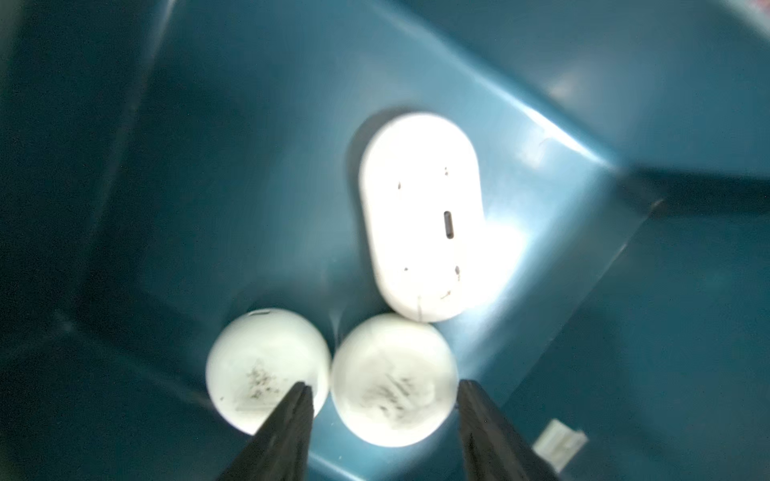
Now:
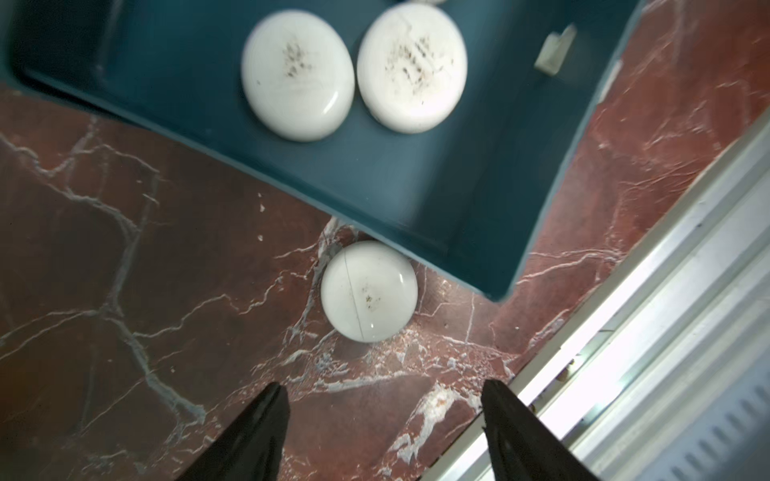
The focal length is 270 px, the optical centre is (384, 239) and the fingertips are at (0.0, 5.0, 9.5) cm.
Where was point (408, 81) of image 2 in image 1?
[386, 419]
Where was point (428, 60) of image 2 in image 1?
[411, 399]
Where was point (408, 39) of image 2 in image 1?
[388, 380]
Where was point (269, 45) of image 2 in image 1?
[233, 367]
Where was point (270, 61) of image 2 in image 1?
[234, 382]
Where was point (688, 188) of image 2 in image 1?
out of view
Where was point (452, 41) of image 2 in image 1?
[441, 376]
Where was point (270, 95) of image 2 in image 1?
[233, 411]
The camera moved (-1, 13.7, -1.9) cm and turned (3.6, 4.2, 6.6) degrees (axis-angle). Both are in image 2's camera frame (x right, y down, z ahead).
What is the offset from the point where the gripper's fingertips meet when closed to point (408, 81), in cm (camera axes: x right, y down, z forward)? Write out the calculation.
In image 1: (386, 419)
Lens distortion: small
Without the rotation = (386, 419) rotated by (-3.6, -4.2, -6.6) degrees = (389, 444)
Shift in y = 444 - 81 = 363 px
Pixels from centre = 444 - 239 = 205 px
Depth = (focal length * move down - pixels from centre * move ahead) / shift = (270 * 13.7 - 205 * (-1.9)) / 363 = (3699 - (-389.5)) / 363 = 4088.5 / 363 = 11.3 cm
Right of the camera ≈ 1.0 cm
Down from the camera ≈ -6.2 cm
From the fingertips = (right, down, depth) - fingertips = (1.0, -6.2, 11.3) - (0.0, 5.0, 9.5) = (1.0, -11.2, 1.8) cm
Between the fingers? no
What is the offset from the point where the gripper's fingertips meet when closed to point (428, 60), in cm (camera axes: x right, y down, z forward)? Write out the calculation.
In image 1: (411, 399)
Lens distortion: small
Without the rotation = (411, 399) rotated by (-3.6, -4.2, -6.6) degrees = (412, 418)
Shift in y = 418 - 60 = 358 px
Pixels from centre = 418 - 239 = 179 px
Depth = (focal length * move down - pixels from centre * move ahead) / shift = (270 * 13.7 - 179 * (-1.9)) / 358 = (3699 - (-340.1)) / 358 = 4039.1 / 358 = 11.3 cm
Right of the camera ≈ 1.9 cm
Down from the camera ≈ -7.0 cm
From the fingertips = (right, down, depth) - fingertips = (1.9, -7.0, 11.3) - (0.0, 5.0, 9.5) = (1.9, -12.0, 1.8) cm
Between the fingers? no
